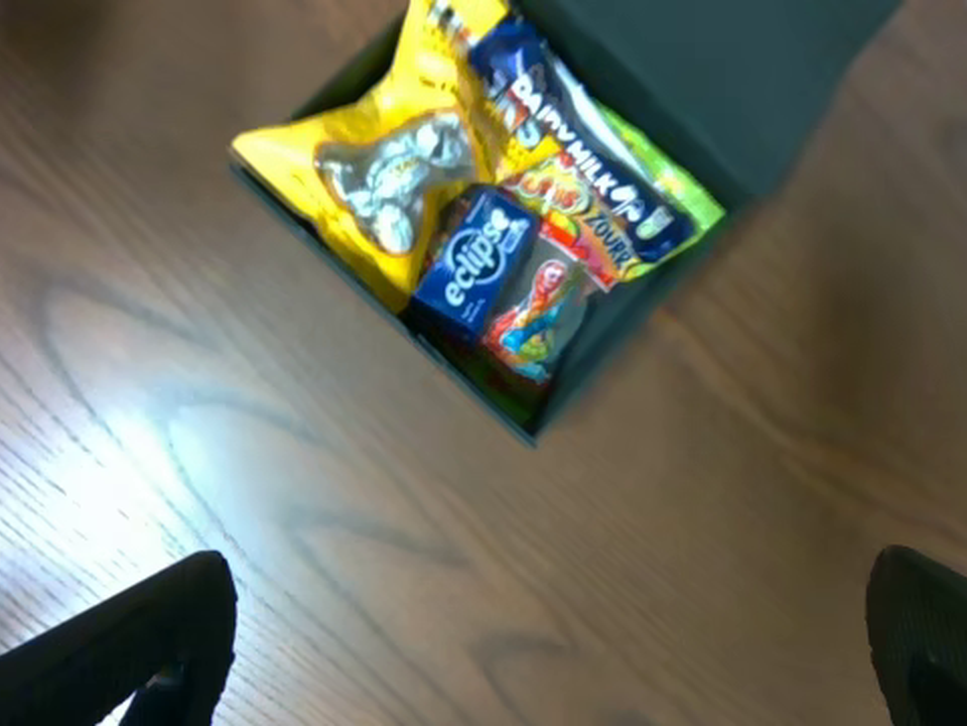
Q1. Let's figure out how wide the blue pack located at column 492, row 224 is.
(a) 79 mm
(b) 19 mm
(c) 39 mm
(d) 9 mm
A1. (c)

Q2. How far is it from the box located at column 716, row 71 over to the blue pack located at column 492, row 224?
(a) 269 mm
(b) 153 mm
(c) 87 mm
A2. (b)

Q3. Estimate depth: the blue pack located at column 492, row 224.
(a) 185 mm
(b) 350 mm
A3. (b)

